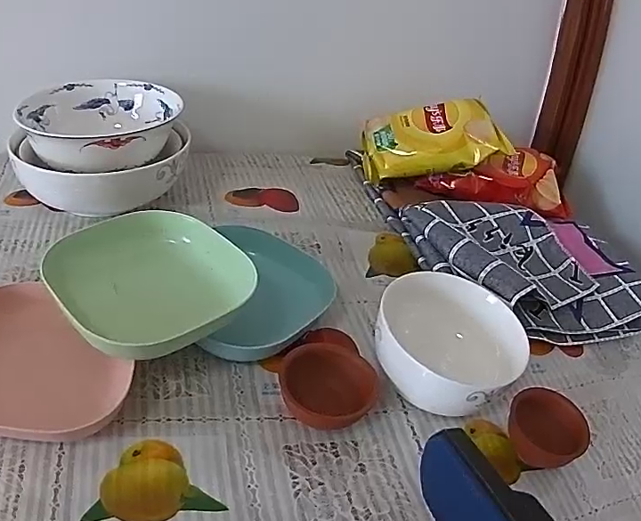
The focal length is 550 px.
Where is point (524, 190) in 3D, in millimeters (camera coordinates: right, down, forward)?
(257, -86, 646)

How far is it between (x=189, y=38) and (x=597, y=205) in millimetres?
643

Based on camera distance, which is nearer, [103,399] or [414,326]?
[103,399]

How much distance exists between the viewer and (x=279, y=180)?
66.2cm

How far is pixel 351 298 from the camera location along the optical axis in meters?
0.496

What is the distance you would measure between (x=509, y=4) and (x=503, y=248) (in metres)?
0.403

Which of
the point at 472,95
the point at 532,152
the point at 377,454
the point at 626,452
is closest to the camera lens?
the point at 377,454

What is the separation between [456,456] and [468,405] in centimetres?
28.1

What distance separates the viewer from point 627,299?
52.1 centimetres

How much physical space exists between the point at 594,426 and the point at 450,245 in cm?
21.4

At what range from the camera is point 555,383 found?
17.98 inches

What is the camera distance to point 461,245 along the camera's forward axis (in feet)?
1.658

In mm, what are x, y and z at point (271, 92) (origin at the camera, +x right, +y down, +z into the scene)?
(-58, -218, 687)

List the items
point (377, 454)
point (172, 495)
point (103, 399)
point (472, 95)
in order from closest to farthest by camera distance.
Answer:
1. point (172, 495)
2. point (103, 399)
3. point (377, 454)
4. point (472, 95)

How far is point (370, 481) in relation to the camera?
0.343m

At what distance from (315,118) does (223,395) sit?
456 mm

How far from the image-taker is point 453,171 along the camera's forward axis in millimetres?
666

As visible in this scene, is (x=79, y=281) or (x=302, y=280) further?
(x=302, y=280)

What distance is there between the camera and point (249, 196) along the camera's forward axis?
616 millimetres

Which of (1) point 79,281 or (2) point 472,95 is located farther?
(2) point 472,95

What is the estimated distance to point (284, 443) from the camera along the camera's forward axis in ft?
1.171

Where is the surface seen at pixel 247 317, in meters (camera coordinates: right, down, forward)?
(-0.059, 0.046, 0.440)

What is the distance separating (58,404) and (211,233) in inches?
7.07
